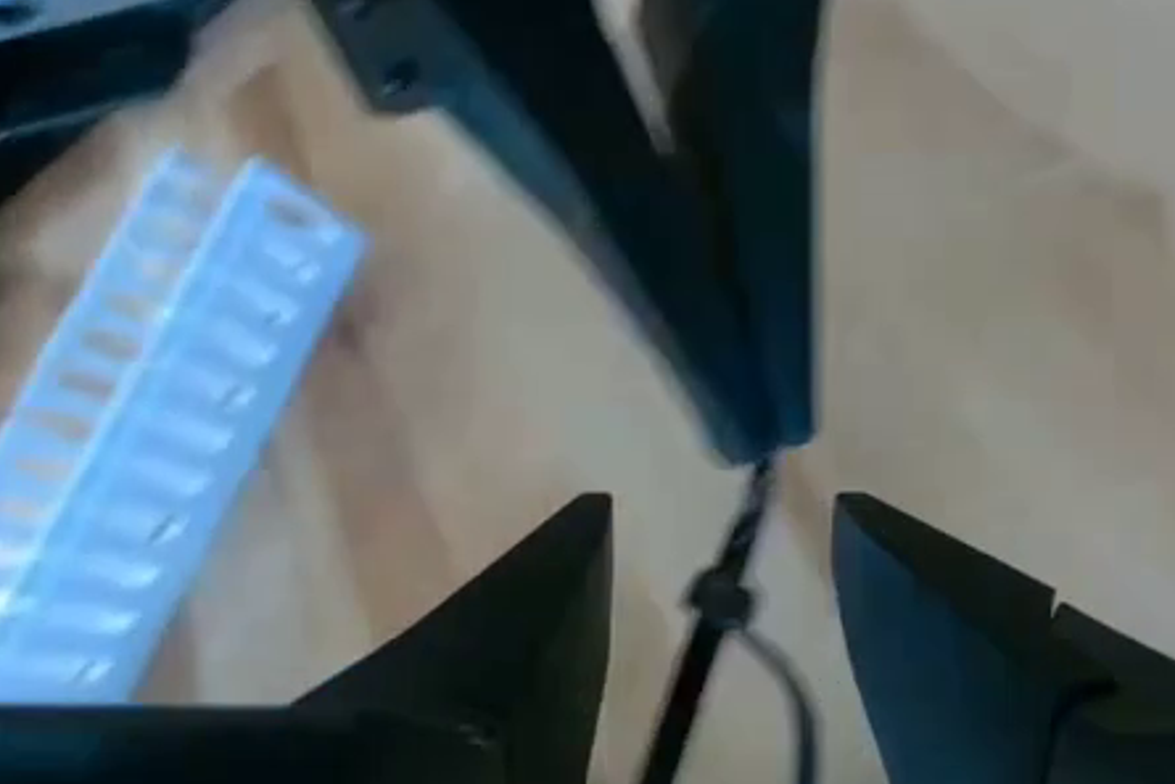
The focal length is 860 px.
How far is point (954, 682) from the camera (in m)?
0.072
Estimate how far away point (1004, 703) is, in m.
0.064
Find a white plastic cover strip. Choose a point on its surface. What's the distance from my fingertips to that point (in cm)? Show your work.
Where the fingertips would meet: at (735, 532), depth ≈ 11.0 cm
White plastic cover strip: at (54, 571), depth ≈ 22.2 cm
Ahead = object depth - fingertip depth = 22.2 - 11.0 = 11.2 cm
Right of the fingertips ≈ -16.8 cm
Down from the fingertips ≈ 3.0 cm
Straight-line distance = √(ahead² + right² + down²) = √(11.2² + (-16.8)² + 3.0²) = 20.4 cm
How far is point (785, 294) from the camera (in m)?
0.103
